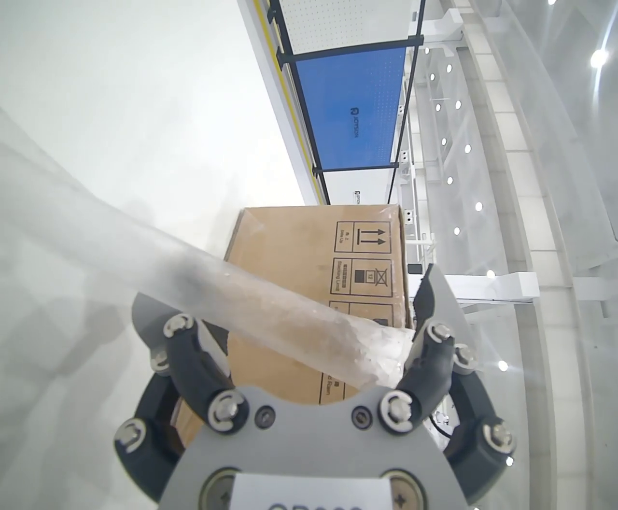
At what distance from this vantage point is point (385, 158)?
2877 mm

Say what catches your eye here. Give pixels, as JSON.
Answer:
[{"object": "clear tape strip", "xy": [270, 299]}]

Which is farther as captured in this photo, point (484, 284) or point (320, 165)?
point (484, 284)

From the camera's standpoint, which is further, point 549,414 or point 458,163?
point 458,163

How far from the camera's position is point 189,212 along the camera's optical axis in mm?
174

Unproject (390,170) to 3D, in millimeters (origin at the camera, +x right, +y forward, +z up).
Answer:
(1022, 3058, 1131)

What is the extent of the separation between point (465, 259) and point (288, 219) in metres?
7.088

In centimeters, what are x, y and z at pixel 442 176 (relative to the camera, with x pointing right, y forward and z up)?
(339.0, 599.7, 209.7)

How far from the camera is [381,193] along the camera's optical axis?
11.568ft

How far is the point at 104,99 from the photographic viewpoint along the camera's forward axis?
11.0cm

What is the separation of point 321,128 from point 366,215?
8.910ft

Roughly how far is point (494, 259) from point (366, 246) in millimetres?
6408

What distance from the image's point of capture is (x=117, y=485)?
0.115m

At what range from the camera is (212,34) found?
185 millimetres

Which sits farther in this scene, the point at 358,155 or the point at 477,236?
the point at 477,236

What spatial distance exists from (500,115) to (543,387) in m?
5.925

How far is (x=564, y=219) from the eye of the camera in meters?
4.263

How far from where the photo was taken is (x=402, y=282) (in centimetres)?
18.3
